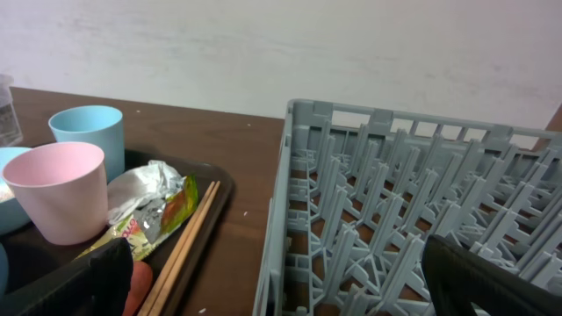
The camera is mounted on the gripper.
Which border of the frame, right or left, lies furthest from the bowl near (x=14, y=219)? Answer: right
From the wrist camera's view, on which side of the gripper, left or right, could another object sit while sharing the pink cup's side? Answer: left
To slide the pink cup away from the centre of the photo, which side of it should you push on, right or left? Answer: right
